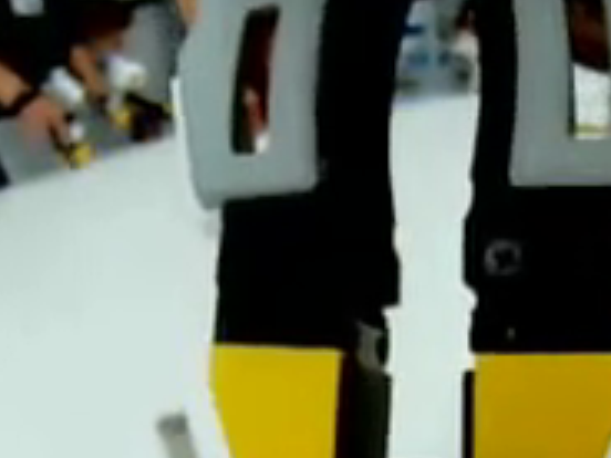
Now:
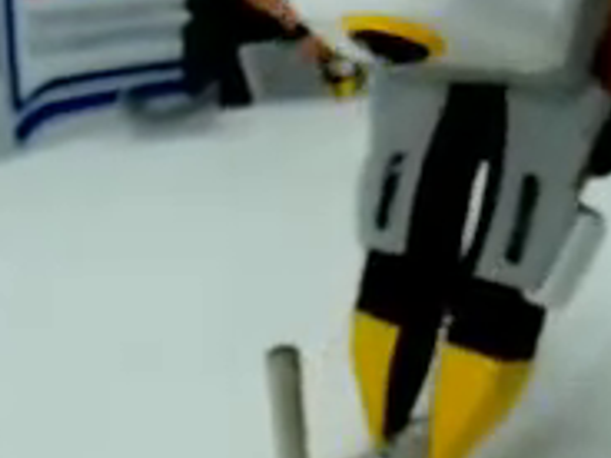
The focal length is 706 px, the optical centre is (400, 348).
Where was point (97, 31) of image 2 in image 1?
out of view
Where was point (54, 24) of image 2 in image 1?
out of view
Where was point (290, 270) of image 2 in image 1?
[35, 402]
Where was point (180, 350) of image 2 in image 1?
out of view
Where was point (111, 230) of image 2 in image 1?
out of view
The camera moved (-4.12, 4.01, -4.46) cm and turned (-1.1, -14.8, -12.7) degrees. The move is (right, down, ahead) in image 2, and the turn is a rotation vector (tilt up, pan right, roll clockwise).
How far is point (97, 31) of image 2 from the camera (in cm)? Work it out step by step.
Match in image 1: out of view, so can't triangulate
Depth ≈ 212.4 cm
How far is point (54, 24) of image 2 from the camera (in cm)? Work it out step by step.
Match in image 1: out of view, so can't triangulate
Depth ≈ 197.9 cm
